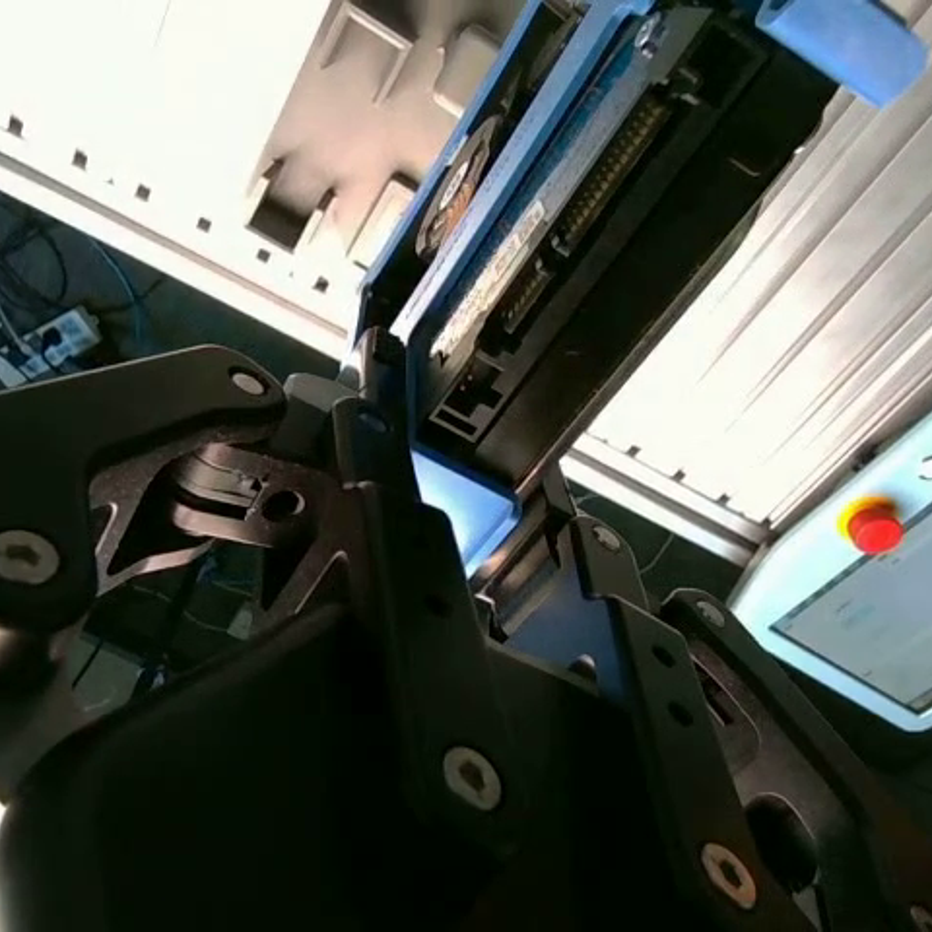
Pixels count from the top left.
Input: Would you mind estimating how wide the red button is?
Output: about 1.4 inches
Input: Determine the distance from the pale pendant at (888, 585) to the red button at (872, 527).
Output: about 2.9 inches
